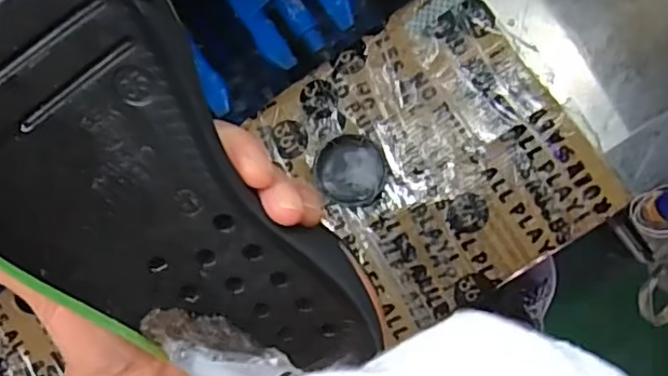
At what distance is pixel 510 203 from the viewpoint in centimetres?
52.9

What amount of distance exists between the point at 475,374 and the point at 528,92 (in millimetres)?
388

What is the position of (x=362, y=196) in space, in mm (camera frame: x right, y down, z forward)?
(24, 7, 543)

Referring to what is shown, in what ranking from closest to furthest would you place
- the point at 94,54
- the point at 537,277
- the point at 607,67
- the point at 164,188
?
the point at 94,54 < the point at 164,188 < the point at 607,67 < the point at 537,277

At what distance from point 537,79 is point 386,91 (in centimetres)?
12.6

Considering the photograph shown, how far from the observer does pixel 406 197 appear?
1.777ft

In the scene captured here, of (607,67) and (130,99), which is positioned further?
(607,67)

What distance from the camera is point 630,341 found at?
1.090 m

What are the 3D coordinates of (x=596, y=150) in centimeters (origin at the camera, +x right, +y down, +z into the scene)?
(21.6, -3.0, 52.5)

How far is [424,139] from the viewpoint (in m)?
0.543

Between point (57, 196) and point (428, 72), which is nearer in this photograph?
point (57, 196)

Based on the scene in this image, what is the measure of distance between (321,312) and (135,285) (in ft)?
0.239

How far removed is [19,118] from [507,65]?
42.6 centimetres

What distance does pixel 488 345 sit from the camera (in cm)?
19.4

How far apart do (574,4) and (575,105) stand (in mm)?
84

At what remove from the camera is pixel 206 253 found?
228mm

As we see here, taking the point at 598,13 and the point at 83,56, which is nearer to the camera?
the point at 83,56

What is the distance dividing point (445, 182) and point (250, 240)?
33.5 cm

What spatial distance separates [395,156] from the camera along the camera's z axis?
54.3 centimetres

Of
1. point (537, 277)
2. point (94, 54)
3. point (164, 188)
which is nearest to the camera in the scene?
point (94, 54)

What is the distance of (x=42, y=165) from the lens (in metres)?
0.204

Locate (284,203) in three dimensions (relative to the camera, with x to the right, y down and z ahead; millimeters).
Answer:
(-16, 5, 209)

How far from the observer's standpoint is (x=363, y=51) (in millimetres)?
550
